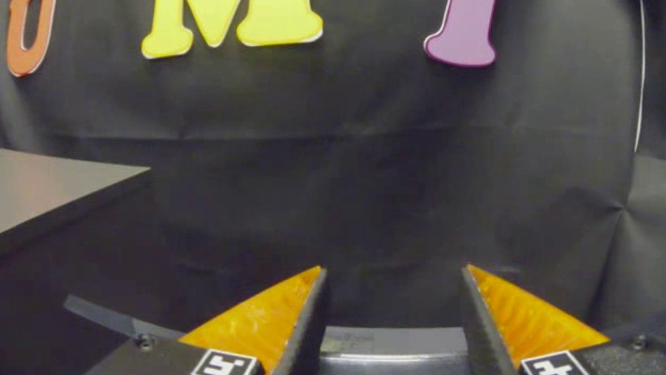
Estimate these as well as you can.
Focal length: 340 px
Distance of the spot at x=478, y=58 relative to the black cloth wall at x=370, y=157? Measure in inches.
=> 10.7 inches.
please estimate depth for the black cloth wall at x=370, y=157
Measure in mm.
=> 592 millimeters.
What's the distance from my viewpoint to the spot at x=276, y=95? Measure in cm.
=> 56.0 centimeters.
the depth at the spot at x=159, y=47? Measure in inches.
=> 21.3 inches.
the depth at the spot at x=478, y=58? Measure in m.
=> 0.503 meters.
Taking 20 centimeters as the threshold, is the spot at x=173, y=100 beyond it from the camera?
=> Yes.
